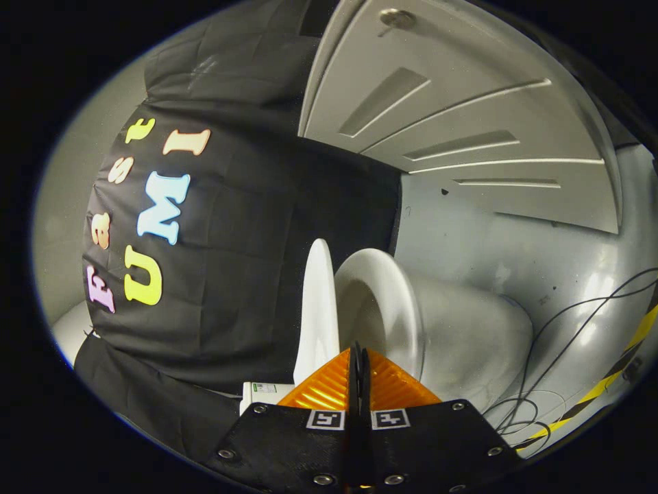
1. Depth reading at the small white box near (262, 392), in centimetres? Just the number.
44.1
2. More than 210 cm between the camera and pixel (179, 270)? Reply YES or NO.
NO.
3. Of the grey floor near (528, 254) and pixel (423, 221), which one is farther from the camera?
pixel (423, 221)
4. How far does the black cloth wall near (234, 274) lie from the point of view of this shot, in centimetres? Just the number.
99.7
